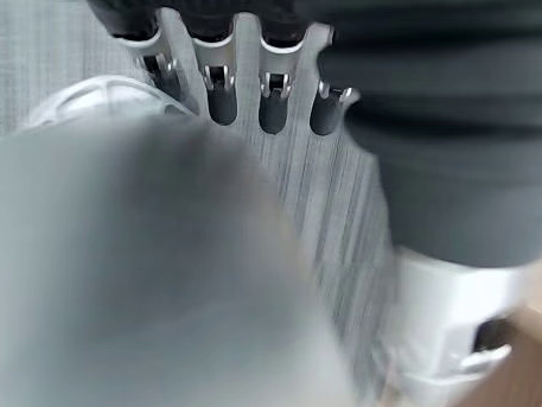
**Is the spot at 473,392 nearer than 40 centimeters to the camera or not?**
No.

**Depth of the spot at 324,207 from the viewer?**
It's about 63.3 centimeters away.

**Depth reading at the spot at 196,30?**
The camera is 12.6 centimeters from the spot at 196,30.

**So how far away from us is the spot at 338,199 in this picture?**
About 63.5 centimeters.

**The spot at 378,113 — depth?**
Approximately 5.9 centimeters.

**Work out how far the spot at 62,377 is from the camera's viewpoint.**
It's 9.2 centimeters away.

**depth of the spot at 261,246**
The depth is 11.1 centimeters.

